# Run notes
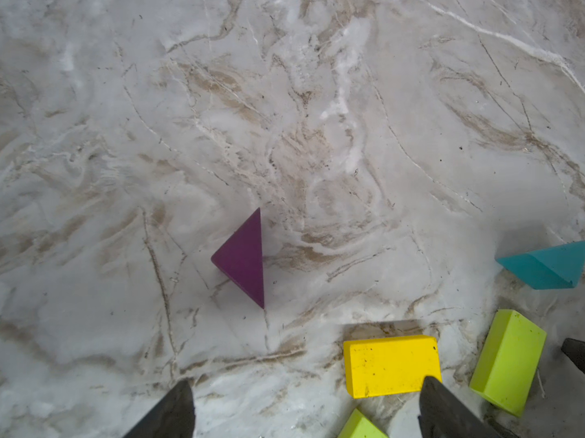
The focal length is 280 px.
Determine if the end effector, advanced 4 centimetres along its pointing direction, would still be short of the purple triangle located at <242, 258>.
Yep.
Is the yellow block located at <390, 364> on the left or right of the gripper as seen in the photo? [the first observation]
Right.
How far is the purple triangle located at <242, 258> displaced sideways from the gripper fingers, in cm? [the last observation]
Left 3.7 centimetres.
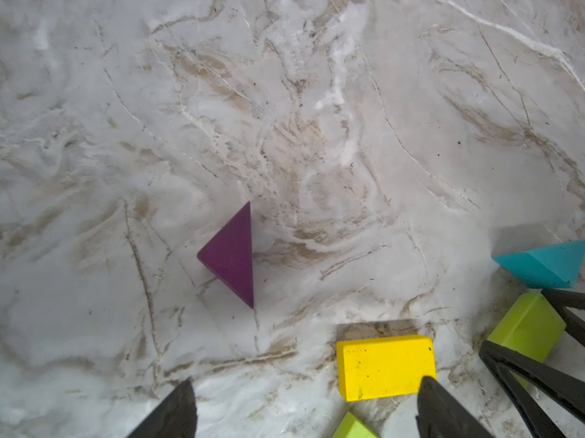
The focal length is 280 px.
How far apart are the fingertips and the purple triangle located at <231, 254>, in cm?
Approximately 8.0 centimetres.
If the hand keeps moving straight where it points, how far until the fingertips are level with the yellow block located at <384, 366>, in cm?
Approximately 5.4 centimetres.
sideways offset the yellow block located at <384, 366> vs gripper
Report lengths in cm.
Right 4.8 centimetres.
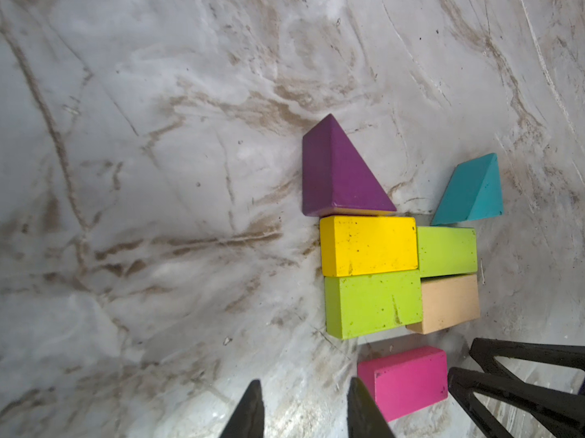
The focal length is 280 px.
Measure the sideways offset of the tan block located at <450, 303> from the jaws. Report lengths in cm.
Right 9.5 centimetres.
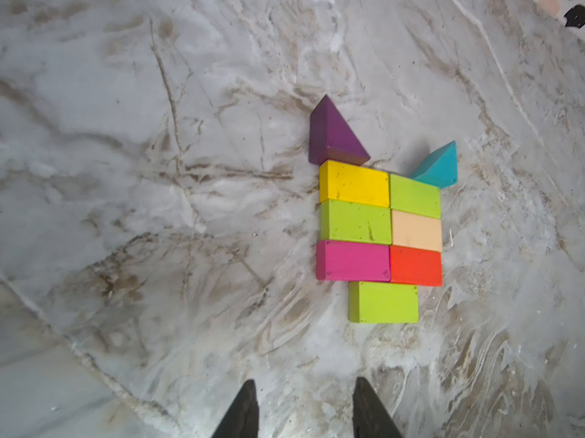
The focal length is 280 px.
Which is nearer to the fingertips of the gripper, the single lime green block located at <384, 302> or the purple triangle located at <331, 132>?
The single lime green block.
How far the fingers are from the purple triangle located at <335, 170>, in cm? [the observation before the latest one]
Approximately 8.5 centimetres.
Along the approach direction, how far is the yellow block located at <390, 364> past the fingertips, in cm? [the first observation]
Approximately 5.9 centimetres.
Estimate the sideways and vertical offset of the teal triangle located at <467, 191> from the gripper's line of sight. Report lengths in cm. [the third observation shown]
Right 11.1 centimetres; up 3.0 centimetres.
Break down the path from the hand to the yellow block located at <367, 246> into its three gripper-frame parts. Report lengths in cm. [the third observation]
Right 3.4 centimetres; up 1.6 centimetres; forward 6.9 centimetres.
